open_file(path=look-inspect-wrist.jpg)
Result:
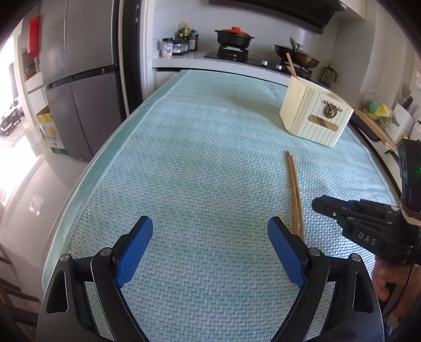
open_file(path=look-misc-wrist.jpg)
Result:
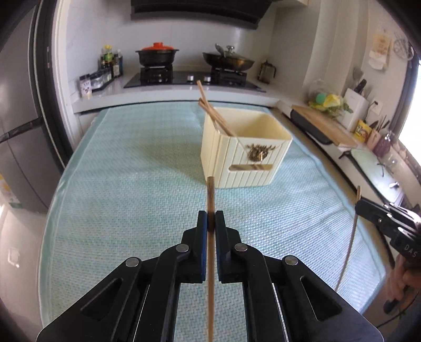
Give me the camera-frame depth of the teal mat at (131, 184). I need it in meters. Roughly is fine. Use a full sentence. The photo places the teal mat at (131, 184) at a depth of 0.31 meters.
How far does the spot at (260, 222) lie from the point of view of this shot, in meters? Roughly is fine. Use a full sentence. The spot at (260, 222) has a depth from the camera of 0.28 meters.
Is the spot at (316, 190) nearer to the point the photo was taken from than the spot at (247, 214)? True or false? false
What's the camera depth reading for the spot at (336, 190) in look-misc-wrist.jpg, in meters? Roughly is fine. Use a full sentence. The spot at (336, 190) in look-misc-wrist.jpg has a depth from the camera of 0.38 meters.
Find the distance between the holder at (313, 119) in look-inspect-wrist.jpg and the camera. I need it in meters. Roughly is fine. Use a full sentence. The holder at (313, 119) in look-inspect-wrist.jpg lies at roughly 0.30 meters from the camera.
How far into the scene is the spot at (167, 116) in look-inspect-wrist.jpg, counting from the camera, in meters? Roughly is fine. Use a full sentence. The photo places the spot at (167, 116) in look-inspect-wrist.jpg at a depth of 0.34 meters.
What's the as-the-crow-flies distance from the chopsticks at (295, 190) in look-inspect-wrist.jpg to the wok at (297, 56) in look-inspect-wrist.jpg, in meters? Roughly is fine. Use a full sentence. The estimated distance from the wok at (297, 56) in look-inspect-wrist.jpg to the chopsticks at (295, 190) in look-inspect-wrist.jpg is 0.91 meters.
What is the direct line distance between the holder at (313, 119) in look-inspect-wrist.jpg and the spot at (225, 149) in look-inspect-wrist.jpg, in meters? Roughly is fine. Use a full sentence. The holder at (313, 119) in look-inspect-wrist.jpg and the spot at (225, 149) in look-inspect-wrist.jpg sit about 0.22 meters from each other.
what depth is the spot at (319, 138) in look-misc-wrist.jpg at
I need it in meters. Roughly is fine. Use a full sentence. The distance from the camera to the spot at (319, 138) in look-misc-wrist.jpg comes out to 0.52 meters.
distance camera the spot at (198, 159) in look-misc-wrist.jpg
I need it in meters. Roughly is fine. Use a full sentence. The camera sees the spot at (198, 159) in look-misc-wrist.jpg at a depth of 0.39 meters.
